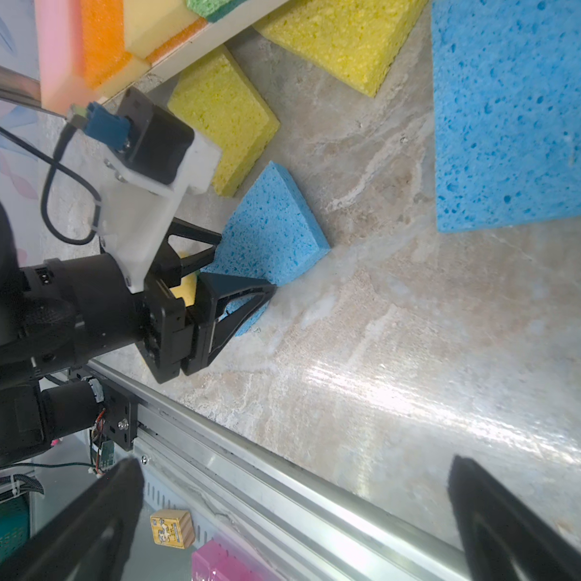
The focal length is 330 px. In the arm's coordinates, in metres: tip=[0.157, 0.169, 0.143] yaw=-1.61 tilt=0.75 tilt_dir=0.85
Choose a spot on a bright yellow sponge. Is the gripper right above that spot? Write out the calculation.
Bright yellow sponge: at (339, 40)
Where the gripper would land: (429, 375)
Gap right in the picture: about -0.053 m
Gap up in the picture: about 0.202 m
Picture right, in the arm's axes = (cos(yaw), sin(yaw)) = (cos(-1.61), sin(-1.61)) = (-0.039, -0.999)
Picture up, in the arm's axes = (-sin(yaw), cos(yaw)) = (0.999, -0.039)
Move = gap right * picture right + gap up * picture up = -0.053 * (-0.039, -0.999) + 0.202 * (0.999, -0.039) = (0.204, 0.045) m
New position = tip + move = (0.157, 0.169) + (0.204, 0.045) = (0.361, 0.214) m
Distance to move = sqrt(0.204^2 + 0.045^2) = 0.209 m
Lined up (within 0.02 m)? 0.209 >= 0.02, so no
